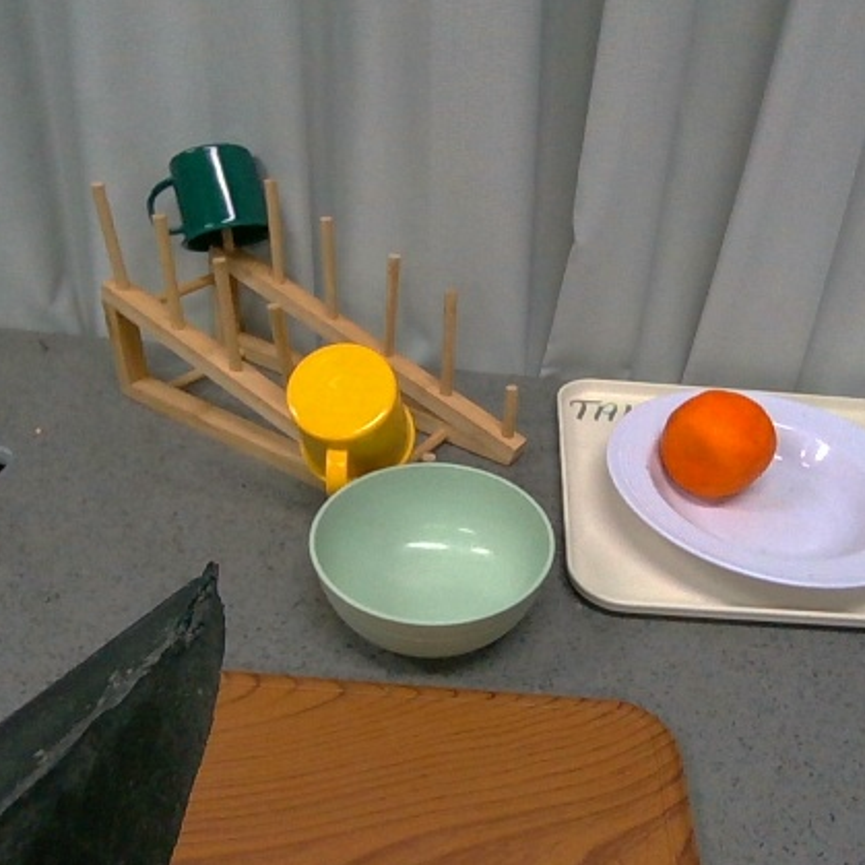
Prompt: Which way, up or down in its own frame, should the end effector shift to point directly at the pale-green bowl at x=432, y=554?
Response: Move the gripper down.

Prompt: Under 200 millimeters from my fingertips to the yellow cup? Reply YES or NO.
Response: NO

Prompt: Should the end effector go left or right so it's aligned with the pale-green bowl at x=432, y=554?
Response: For the pale-green bowl, it's left.

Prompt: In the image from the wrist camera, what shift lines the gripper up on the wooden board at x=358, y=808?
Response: It needs 67 millimeters left and 256 millimeters down.

